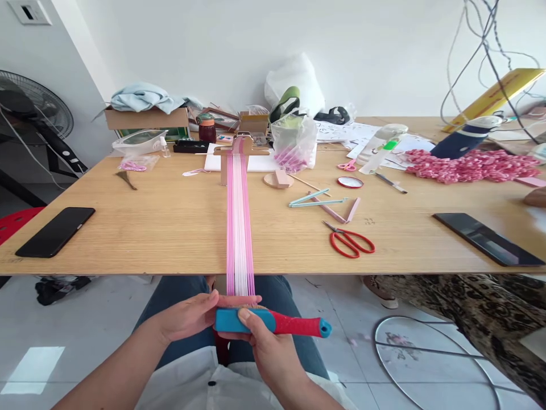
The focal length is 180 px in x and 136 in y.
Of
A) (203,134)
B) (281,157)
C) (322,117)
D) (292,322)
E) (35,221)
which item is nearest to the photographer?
(292,322)

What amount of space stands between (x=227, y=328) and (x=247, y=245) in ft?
0.53

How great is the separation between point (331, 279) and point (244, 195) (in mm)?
983

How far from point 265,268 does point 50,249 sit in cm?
44.7

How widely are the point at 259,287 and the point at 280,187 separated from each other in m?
0.40

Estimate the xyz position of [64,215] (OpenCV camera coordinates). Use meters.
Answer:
(-0.510, 0.035, 0.318)

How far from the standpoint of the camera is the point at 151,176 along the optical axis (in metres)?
0.51

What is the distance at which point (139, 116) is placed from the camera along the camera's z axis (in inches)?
22.45

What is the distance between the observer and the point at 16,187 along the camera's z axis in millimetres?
683

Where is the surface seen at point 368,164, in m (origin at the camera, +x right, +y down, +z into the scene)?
(0.309, -0.187, 0.729)

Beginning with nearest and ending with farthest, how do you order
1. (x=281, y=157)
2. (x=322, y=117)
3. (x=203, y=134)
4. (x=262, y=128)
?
(x=281, y=157) → (x=203, y=134) → (x=262, y=128) → (x=322, y=117)

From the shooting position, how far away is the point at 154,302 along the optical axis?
40.4 cm

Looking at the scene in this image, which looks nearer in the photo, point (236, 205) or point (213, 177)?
point (236, 205)

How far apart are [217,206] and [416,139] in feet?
3.41

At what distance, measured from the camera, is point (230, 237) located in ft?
1.12

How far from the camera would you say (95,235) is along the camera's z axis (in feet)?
1.02

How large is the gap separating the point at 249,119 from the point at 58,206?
869 mm

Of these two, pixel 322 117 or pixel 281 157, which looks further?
pixel 322 117

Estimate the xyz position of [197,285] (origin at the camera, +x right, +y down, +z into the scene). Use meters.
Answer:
(-0.219, 0.316, 0.487)

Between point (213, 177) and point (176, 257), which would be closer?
point (176, 257)

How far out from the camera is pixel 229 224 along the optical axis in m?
0.35

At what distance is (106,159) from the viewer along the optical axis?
54.6 cm

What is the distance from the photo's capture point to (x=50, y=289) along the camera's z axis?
2.219 ft
